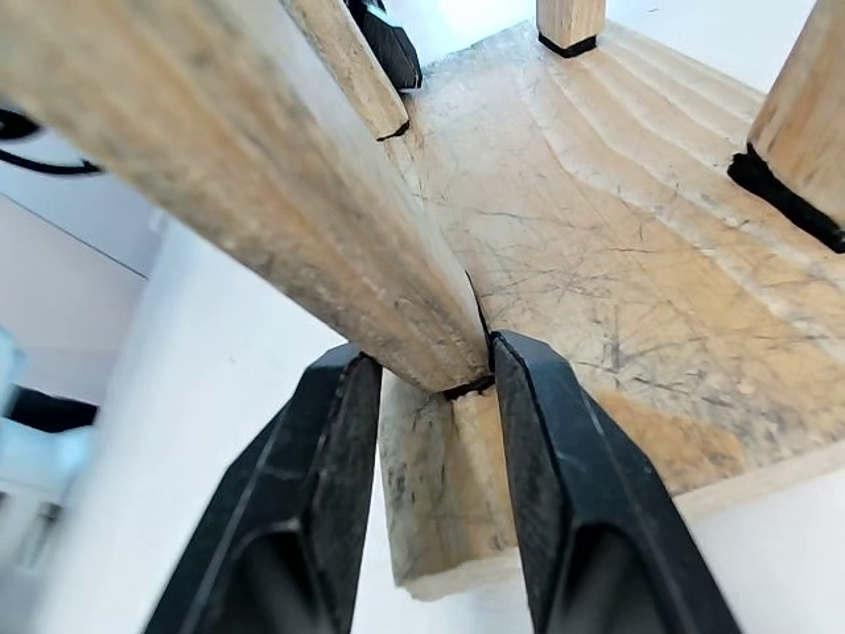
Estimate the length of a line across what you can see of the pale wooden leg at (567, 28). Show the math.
True size ≈ 3.4 cm
Endpoints: (538, 28), (601, 28)
Size in the image = 601 - 538 = 63 px
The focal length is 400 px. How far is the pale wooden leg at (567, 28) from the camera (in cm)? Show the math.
Depth = focal length · true size / size in the image = 400 · 3.4 / 63 = 21.6 cm
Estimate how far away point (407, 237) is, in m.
0.066
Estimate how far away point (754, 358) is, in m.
0.085
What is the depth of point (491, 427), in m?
0.097
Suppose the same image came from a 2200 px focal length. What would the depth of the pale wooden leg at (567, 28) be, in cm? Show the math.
Depth = focal length · true size / size in the image = 2200 · 3.4 / 63 = 118.7 cm
